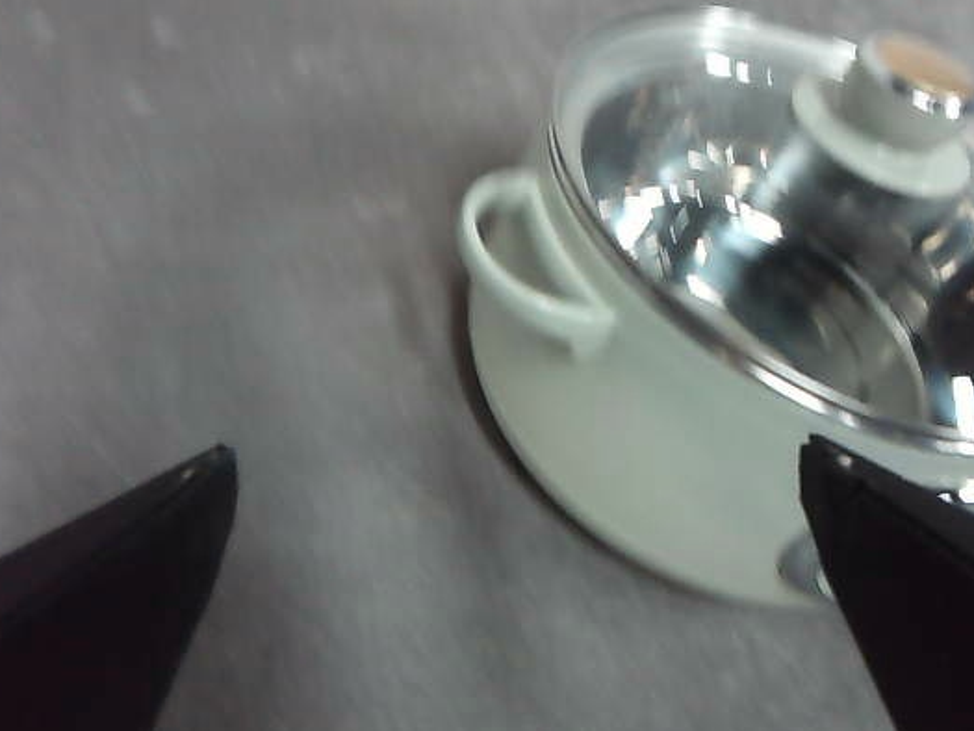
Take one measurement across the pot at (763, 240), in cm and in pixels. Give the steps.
Real span ≈ 25.5 cm
Opposite edges: (779, 26), (779, 603)
Span in the image = 603 - 26 = 577 px
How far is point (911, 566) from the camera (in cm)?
10.3
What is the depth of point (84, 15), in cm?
50.1
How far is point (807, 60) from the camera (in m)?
0.394
